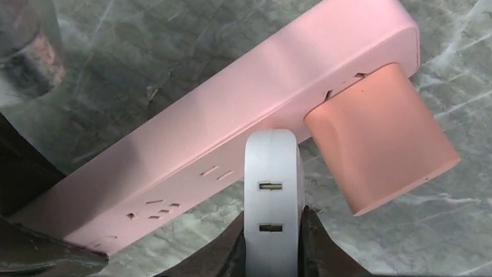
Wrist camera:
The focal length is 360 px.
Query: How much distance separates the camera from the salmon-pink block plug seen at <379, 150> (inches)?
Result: roughly 4.8 in
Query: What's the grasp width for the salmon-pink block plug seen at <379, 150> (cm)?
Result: roughly 3.9 cm
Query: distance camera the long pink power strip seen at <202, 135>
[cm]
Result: roughly 13.2 cm
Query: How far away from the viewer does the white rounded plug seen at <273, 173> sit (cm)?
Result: roughly 11.3 cm
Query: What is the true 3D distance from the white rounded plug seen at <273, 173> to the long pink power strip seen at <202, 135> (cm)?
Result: roughly 3.5 cm
